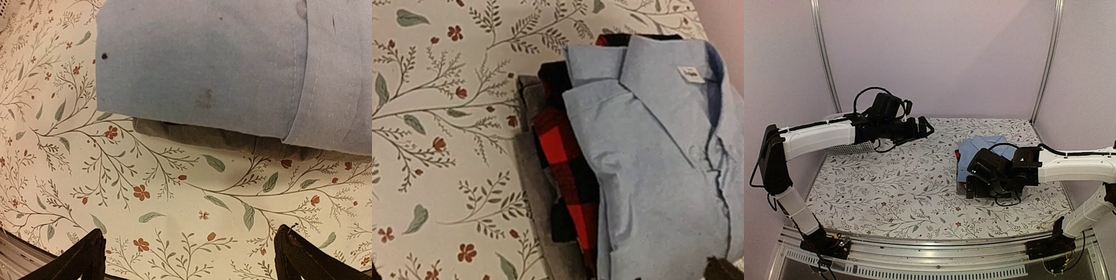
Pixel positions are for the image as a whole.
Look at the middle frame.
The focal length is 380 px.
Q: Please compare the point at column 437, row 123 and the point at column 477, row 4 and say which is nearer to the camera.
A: the point at column 437, row 123
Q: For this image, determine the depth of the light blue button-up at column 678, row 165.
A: 0.301 meters
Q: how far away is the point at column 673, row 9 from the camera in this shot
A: 0.600 meters
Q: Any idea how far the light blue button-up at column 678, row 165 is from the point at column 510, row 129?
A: 0.155 meters
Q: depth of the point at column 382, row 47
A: 0.294 meters
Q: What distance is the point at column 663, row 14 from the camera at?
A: 0.575 meters
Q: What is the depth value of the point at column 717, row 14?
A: 0.670 meters
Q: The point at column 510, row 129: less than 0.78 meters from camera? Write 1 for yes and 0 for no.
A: 1
